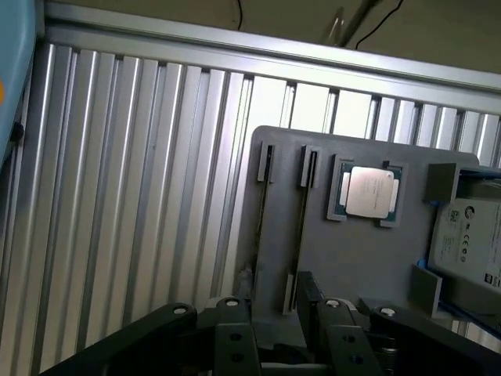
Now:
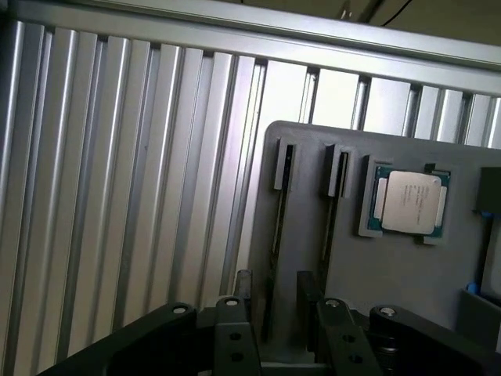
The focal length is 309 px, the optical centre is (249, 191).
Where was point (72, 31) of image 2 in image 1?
[94, 52]
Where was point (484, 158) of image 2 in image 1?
[431, 156]
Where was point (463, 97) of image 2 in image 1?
[416, 106]
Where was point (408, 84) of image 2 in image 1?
[369, 95]
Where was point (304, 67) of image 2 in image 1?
[284, 81]
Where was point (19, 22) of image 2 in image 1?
[51, 45]
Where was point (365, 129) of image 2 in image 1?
[334, 132]
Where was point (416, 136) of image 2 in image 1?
[376, 138]
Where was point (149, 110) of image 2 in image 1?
[156, 116]
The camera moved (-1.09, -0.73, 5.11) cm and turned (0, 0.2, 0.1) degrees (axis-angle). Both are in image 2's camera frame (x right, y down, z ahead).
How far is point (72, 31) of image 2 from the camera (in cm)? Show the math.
Match in image 1: (94, 52)
Lens distortion: small
With the camera's turn undone = (94, 52) rotated by (0, -0.2, -0.1) degrees = (92, 52)
Shift in y = 52 - 31 = 21 px
Pixels from centre = 52 - 191 = -139 px
Depth = (focal length * move down - pixels from centre * move ahead) / shift = (309 * (-0.73) - (-139) * 5.11) / 21 = (-225.57 - (-710.29)) / 21 = 484.72 / 21 = 23.1 cm
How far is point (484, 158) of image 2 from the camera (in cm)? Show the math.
Match in image 1: (431, 156)
Lens distortion: small
With the camera's turn undone = (431, 156) rotated by (0, -0.2, -0.1) degrees = (429, 156)
Shift in x = 429 - 484 = -55 px
Pixels from centre = 429 - 249 = 180 px
Depth = (focal length * move right - pixels from centre * move ahead) / shift = (309 * (-1.09) - 180 * 5.11) / (-55) = (-336.81 - 919.8) / (-55) = -1256.61 / (-55) = 22.8 cm
